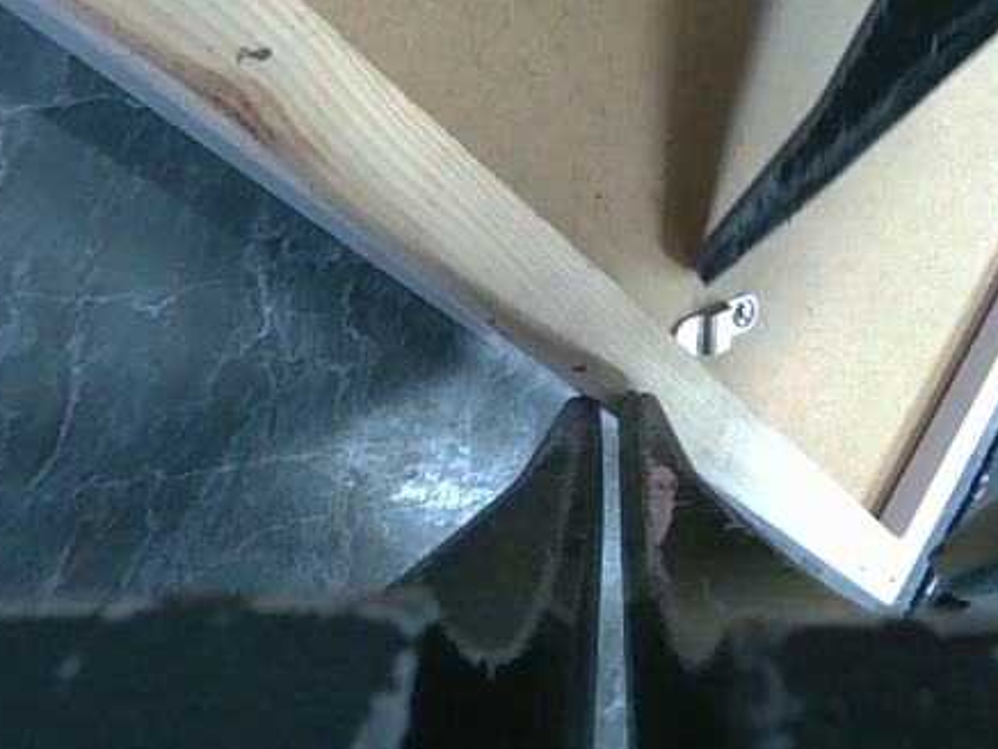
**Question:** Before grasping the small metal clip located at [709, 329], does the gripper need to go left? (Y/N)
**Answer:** N

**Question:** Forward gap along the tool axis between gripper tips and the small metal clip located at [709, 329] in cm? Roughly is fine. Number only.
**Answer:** 2

